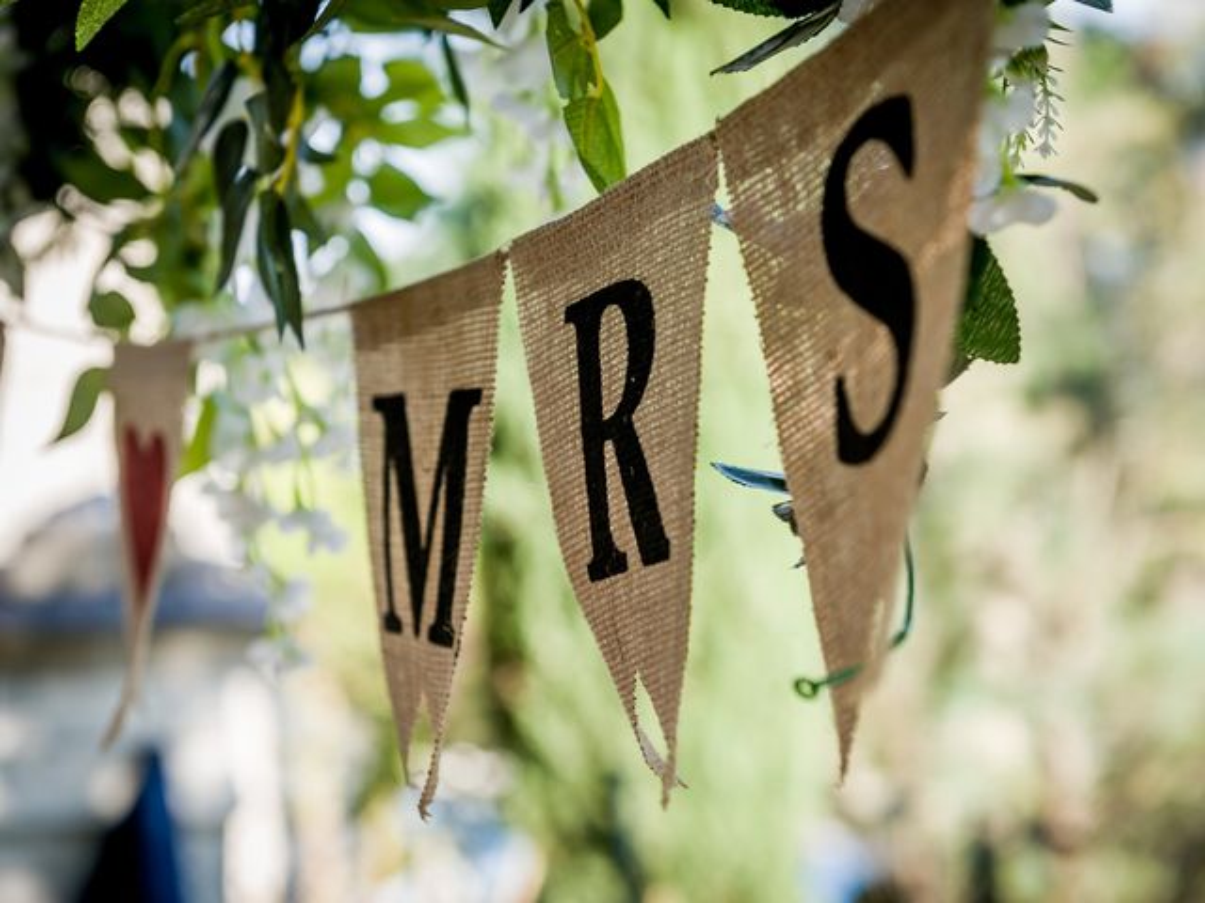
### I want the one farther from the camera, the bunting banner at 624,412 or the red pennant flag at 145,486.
The red pennant flag

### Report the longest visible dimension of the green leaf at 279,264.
5.3 cm

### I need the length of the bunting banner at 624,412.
17.2 cm

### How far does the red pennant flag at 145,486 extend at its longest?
16.4 cm

